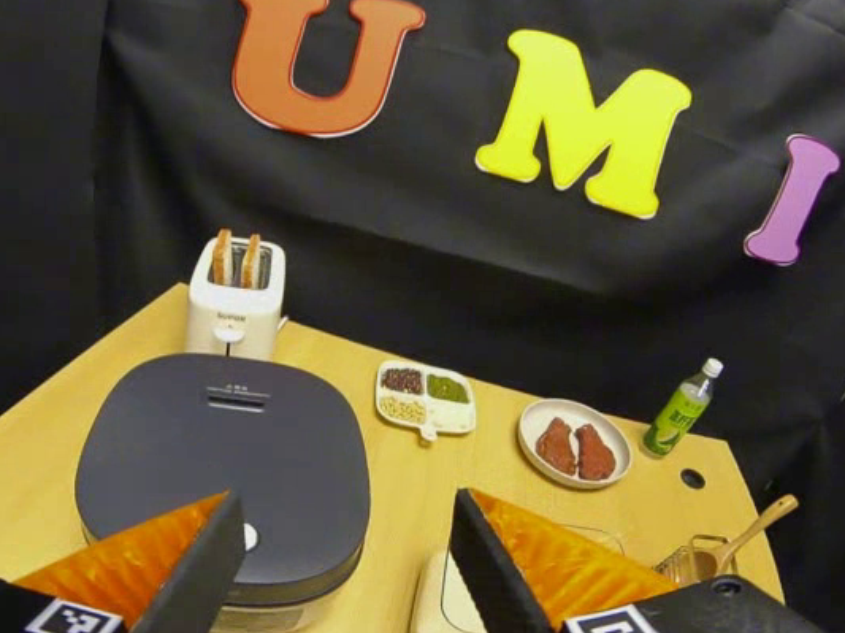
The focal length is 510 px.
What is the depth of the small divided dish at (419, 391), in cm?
72.4
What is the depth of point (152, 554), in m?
0.098
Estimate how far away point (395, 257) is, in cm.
83.8
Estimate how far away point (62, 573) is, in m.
0.081
